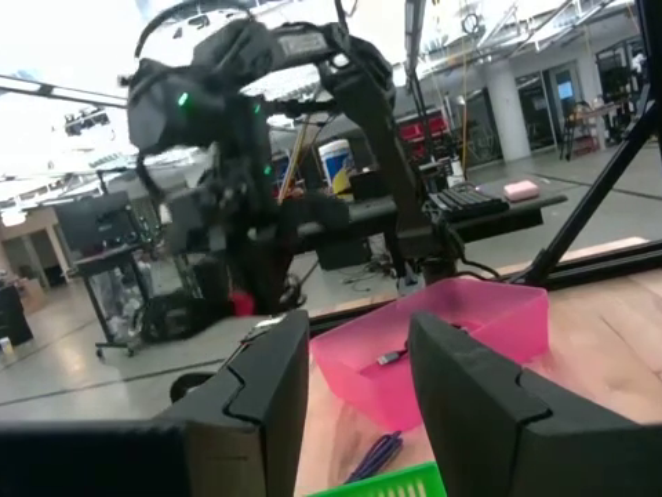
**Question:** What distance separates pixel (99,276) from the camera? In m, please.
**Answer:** Pixel (99,276) appears at a camera distance of 3.467 m.

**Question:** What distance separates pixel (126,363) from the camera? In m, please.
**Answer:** Pixel (126,363) appears at a camera distance of 3.171 m.

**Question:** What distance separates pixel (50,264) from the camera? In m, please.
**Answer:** Pixel (50,264) appears at a camera distance of 4.713 m.

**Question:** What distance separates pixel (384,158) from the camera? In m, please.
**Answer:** Pixel (384,158) appears at a camera distance of 0.657 m.

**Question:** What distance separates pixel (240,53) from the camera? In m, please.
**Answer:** Pixel (240,53) appears at a camera distance of 0.394 m.

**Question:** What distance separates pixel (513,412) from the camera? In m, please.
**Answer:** Pixel (513,412) appears at a camera distance of 0.061 m.

